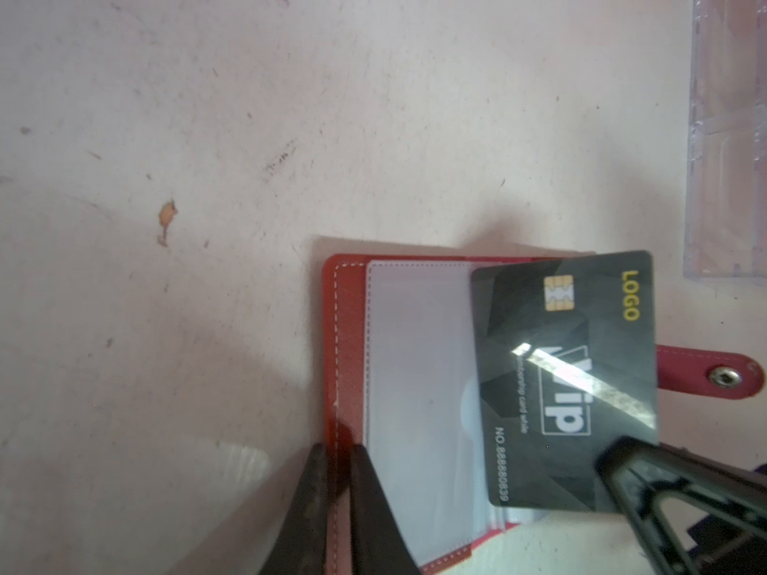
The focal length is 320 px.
in-plane offset from the gripper axis to the holder at <416, 374> (cm; count left and up as positive): (-2.6, +1.5)
L/R of the card at <567, 383> w.r.t. gripper: right
the card at <567, 383> vert. offset from the gripper's centerline, wrist cam (cm; use signs: + is up): +0.8
jaw tips to the holder at <416, 374> forward along the gripper's pointing direction (cm): 2.0
